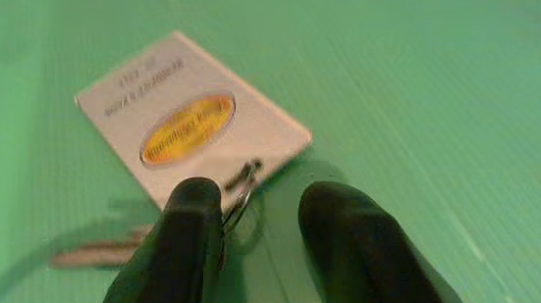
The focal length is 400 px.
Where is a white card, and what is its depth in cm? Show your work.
Pixel: (190, 117)
Edge pixels: (129, 170), (242, 81)
Size in the image = √((242 − 129)² + (170 − 81)²) = 144 px
True size ≈ 5.3 cm
Depth = focal length × true size ÷ size in the image = 400 × 5.3 ÷ 144 = 14.7 cm
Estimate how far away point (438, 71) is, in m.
0.158
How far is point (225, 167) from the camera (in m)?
0.128
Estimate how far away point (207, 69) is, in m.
0.160
